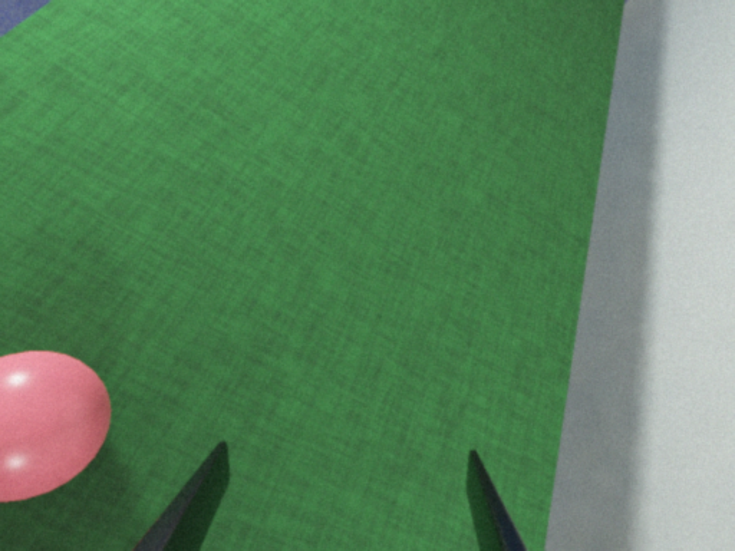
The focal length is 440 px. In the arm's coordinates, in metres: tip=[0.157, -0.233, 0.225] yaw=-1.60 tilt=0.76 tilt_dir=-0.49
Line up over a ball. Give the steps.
Ball: pixel (48, 421)
Spot straight below the gripper: (272, 458)
Gap right in the image ≈ -0.109 m
Gap up in the image ≈ 0.012 m
Image right, in the arm's axes = (cos(yaw), sin(yaw)) = (cos(-1.60), sin(-1.60)) = (-0.029, -1.000)
Image up, in the arm's axes = (-sin(yaw), cos(yaw)) = (1.000, -0.029)
Move = gap right × image right + gap up × image up = -0.109 × (-0.029, -1.000) + 0.012 × (1.000, -0.029) = (0.015, 0.109) m
Target = tip + move = (0.157, -0.233) + (0.015, 0.109) = (0.172, -0.124) m
Length of the move = √(0.015² + 0.109²) = 0.110 m
Lined up before moving (within 0.02 m)? 0.110 ≥ 0.02, so no
